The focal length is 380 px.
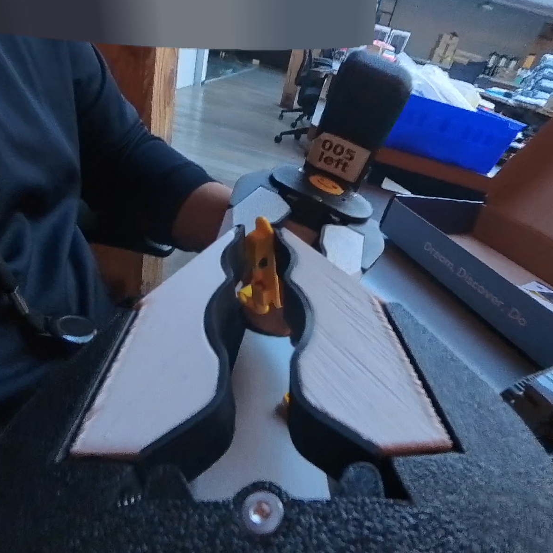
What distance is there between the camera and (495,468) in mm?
63

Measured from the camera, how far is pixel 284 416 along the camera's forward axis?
0.278 metres

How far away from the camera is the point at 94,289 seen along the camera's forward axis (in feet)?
0.980

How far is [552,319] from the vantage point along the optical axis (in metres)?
0.381

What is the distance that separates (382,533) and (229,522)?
0.020 metres

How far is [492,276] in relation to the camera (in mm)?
428

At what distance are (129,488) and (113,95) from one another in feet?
1.317

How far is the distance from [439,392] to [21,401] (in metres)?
0.236

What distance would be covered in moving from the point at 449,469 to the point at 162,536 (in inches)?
1.76

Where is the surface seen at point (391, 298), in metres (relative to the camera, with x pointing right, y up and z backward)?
(0.133, -0.024, -0.445)

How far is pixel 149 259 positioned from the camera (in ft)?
3.670

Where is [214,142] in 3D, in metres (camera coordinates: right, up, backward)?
(-0.501, 1.079, -2.974)

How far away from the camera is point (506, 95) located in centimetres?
404.9

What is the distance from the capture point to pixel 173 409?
0.229ft

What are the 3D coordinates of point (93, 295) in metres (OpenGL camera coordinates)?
(-0.146, -0.014, -0.297)

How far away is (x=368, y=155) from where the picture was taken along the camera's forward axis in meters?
0.252
